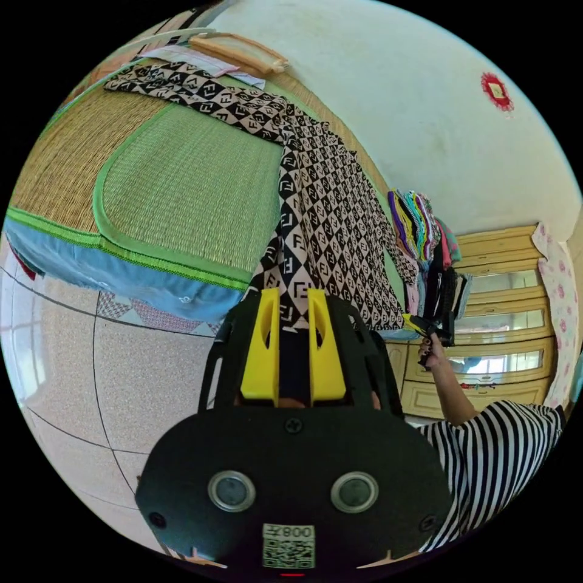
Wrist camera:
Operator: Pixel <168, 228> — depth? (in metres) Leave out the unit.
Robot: 0.163
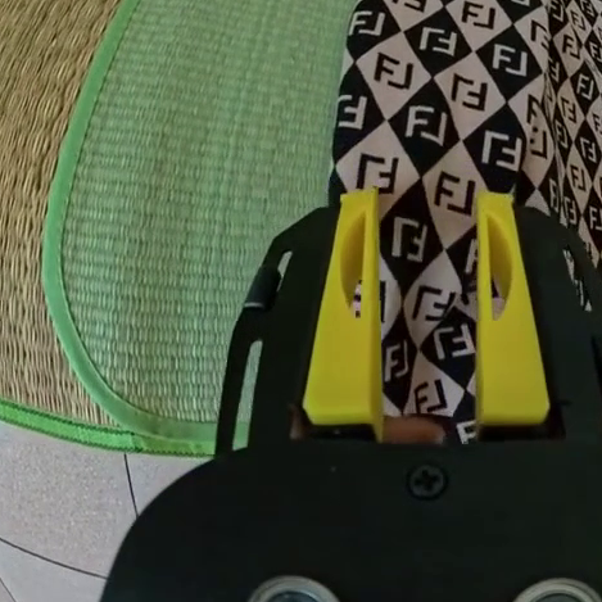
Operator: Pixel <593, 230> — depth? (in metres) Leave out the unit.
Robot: 0.261
